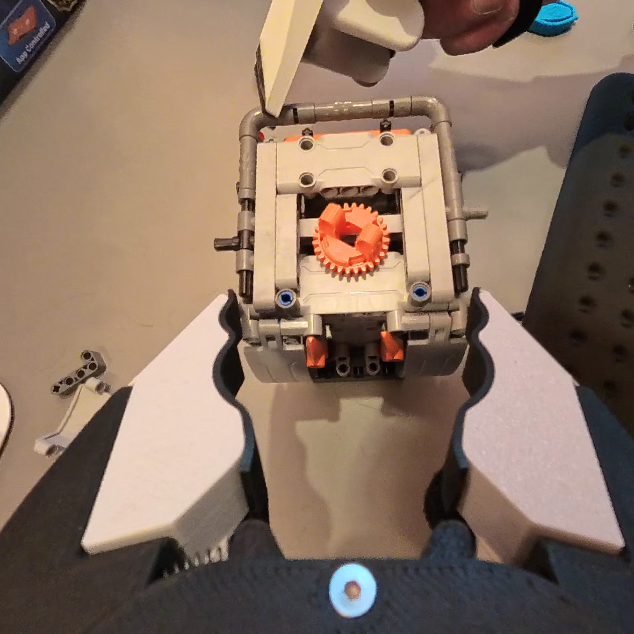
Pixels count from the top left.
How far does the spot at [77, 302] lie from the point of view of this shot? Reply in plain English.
Measured from the camera, the spot at [77, 302] is 26.9 cm away.

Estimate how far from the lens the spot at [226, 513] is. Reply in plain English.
Seen from the camera, the spot at [226, 513] lies at a depth of 6.9 cm.

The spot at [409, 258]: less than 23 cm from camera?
yep

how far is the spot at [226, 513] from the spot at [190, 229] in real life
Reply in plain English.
From the spot at [190, 229] to the spot at [226, 513] it is 23.5 cm.

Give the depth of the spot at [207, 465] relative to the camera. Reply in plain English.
The spot at [207, 465] is at a depth of 7.1 cm.

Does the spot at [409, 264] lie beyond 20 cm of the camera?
nope

